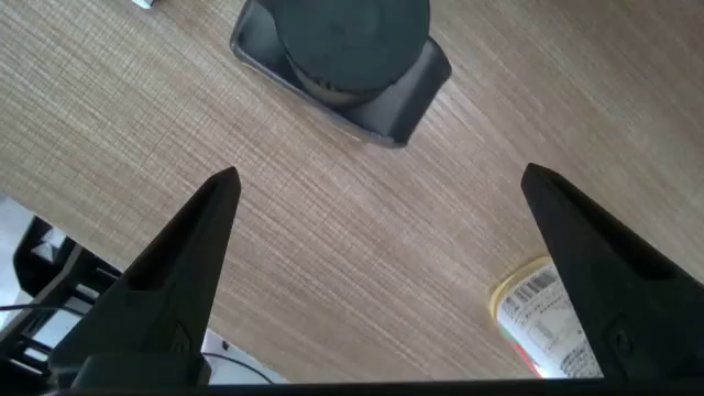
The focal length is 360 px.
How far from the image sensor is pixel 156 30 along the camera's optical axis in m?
0.185

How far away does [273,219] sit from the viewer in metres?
0.208

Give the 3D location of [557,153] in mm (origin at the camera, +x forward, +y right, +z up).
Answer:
(220, 128, 27)

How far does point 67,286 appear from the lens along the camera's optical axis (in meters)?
0.590

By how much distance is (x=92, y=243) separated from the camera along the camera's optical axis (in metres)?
0.201

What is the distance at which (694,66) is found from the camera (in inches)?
8.70

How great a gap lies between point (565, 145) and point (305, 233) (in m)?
0.169

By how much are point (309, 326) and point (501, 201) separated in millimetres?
142

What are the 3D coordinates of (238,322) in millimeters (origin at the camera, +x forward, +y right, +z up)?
(218, -68, -77)

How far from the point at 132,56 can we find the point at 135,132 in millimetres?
39

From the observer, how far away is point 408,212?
0.216m

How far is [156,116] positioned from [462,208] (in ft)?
0.597

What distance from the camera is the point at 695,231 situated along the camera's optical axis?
242 mm

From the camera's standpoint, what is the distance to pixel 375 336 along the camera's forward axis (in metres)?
0.229

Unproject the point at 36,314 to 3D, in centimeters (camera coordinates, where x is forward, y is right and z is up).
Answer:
(59.4, -52.4, -19.6)

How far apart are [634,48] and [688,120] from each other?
0.061 m

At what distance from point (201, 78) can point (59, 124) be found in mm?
78

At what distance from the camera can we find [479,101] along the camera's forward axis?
21.0 centimetres
